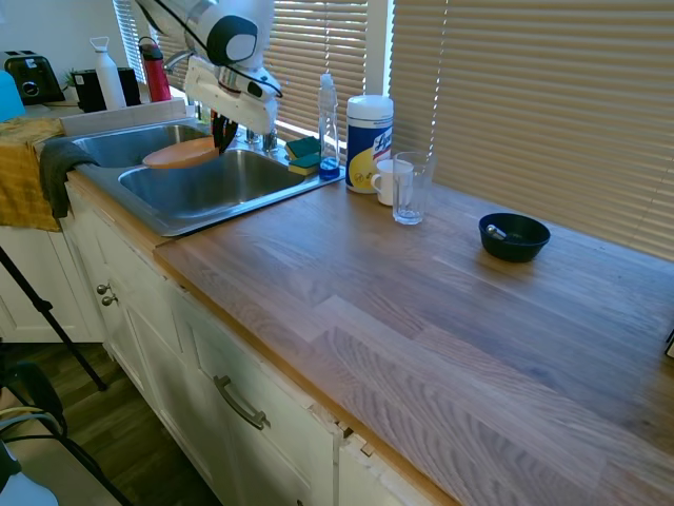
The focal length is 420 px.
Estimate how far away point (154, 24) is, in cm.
70.2
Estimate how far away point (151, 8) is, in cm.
66.6
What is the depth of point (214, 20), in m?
0.647
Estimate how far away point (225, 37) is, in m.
0.659
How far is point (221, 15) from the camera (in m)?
0.650
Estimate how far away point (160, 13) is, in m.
0.671
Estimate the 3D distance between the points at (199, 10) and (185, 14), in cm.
2.4
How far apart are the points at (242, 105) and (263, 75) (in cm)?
7.3
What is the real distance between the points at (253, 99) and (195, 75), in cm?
13.4
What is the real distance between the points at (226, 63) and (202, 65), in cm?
15.1
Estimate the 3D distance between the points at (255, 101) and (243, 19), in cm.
15.9
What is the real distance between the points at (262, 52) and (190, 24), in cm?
15.3
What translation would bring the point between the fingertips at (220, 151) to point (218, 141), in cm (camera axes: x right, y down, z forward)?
0.2, -1.5, -2.5
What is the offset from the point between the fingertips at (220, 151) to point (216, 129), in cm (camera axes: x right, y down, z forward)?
0.2, -3.7, -4.1
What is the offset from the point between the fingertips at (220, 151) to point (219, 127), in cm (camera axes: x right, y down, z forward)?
1.1, -4.0, -4.7
